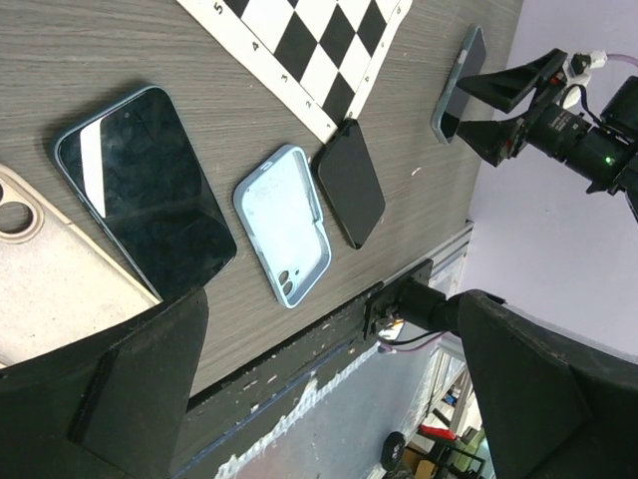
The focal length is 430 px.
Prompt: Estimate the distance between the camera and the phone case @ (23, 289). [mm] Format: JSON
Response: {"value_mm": 220}

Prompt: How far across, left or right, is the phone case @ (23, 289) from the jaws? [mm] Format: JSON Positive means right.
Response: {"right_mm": -160}

